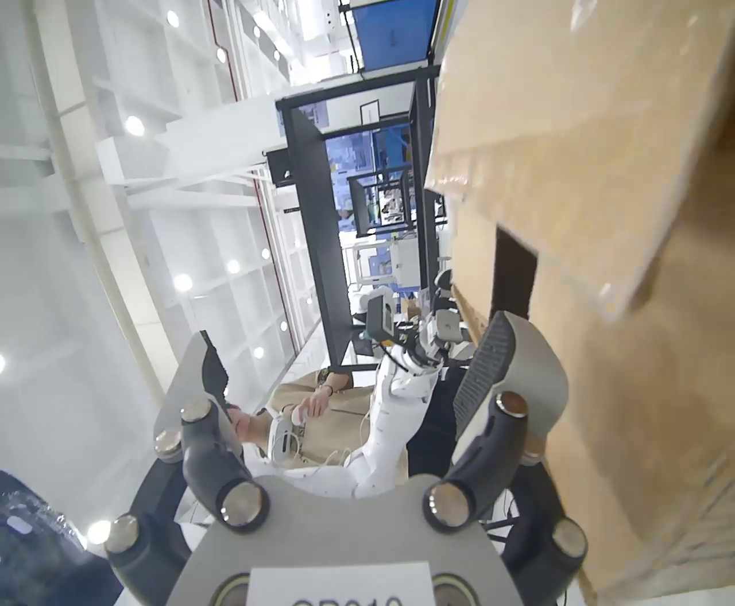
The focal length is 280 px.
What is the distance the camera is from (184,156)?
3.378m

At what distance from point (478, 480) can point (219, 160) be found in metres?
4.143

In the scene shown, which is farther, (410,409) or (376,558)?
(410,409)

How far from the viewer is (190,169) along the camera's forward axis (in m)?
3.448

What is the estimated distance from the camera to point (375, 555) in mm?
50

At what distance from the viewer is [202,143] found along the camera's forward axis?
3.277 m

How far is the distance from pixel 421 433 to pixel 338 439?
0.266 m

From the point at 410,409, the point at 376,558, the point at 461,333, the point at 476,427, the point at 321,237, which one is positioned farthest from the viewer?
the point at 321,237

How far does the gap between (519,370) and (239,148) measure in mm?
3968

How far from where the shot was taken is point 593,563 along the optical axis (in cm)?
9.5

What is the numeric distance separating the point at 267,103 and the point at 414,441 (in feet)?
11.802

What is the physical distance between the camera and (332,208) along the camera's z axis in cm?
95.1

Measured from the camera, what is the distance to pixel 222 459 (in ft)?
0.215

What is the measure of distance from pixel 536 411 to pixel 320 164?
3.025 feet

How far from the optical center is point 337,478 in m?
0.601

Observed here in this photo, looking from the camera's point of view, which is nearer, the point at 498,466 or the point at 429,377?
the point at 498,466

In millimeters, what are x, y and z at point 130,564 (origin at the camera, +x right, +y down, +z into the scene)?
(-49, 57, 54)

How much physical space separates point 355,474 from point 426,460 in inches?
11.91

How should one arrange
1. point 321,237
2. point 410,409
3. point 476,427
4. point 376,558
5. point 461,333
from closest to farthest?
point 376,558 < point 476,427 < point 461,333 < point 410,409 < point 321,237

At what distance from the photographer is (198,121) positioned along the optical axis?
10.402ft

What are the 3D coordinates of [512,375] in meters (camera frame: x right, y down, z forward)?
(0.044, 0.022, 0.078)

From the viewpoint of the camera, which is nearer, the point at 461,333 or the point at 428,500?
the point at 428,500

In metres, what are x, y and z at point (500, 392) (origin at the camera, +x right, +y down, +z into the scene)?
(0.040, 0.026, 0.077)
